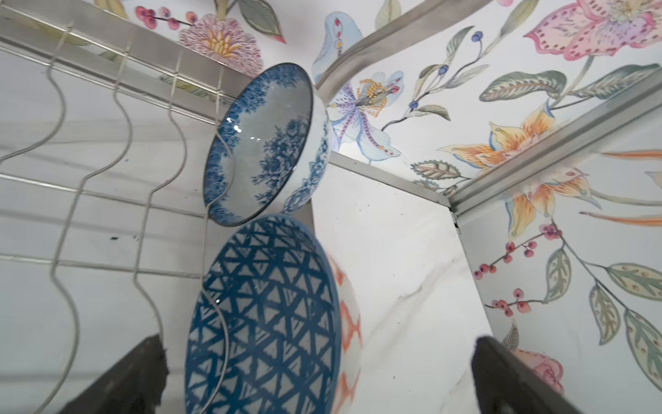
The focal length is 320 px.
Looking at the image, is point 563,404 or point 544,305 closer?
point 563,404

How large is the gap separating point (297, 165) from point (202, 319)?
10.5 centimetres

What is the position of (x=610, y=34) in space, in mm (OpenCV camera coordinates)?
(314, -183, 351)

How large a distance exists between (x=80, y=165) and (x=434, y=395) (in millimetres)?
371

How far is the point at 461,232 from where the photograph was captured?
1.975 feet

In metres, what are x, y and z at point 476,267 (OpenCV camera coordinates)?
(0.250, 0.093, 0.568)

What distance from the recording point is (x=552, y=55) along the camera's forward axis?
368 mm

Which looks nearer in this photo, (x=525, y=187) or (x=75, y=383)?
(x=75, y=383)

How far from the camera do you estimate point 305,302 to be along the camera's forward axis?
0.651 feet

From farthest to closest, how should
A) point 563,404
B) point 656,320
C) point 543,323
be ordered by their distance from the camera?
point 543,323, point 656,320, point 563,404

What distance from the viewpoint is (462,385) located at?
1.220 ft

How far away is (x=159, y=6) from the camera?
0.878ft

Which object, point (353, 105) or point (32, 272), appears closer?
point (32, 272)

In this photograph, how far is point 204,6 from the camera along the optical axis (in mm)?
275

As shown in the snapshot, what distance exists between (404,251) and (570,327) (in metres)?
0.248

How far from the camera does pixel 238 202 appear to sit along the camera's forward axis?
0.796ft

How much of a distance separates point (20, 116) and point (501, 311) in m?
0.619

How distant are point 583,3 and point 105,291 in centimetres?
48.9

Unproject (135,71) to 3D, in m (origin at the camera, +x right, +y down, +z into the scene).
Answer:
(-0.165, -0.107, 0.247)

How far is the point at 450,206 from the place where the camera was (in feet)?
1.959

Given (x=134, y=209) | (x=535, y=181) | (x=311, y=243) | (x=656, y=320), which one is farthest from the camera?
(x=535, y=181)

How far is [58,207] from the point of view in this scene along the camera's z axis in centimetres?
20.1

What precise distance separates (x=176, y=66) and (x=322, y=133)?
0.490 feet
